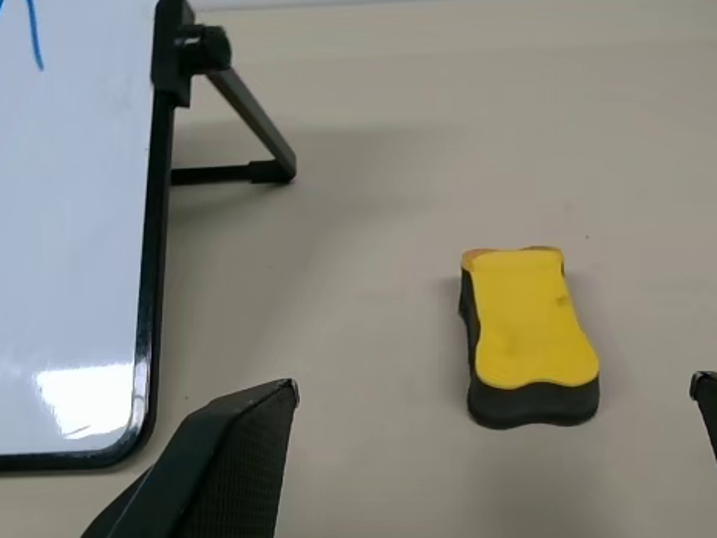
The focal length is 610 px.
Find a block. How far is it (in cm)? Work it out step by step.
Pixel: (527, 337)
Opposite edges: (467, 340), (586, 334)
Apparent size = sqrt((586 - 467)^2 + (340 - 334)^2) = 119 px
Actual size: about 3.5 cm
Depth = focal length * actual size / apparent size = 610 * 3.5 / 119 = 17.9 cm
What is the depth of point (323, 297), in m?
0.227
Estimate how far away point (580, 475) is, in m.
0.167
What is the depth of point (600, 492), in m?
0.162
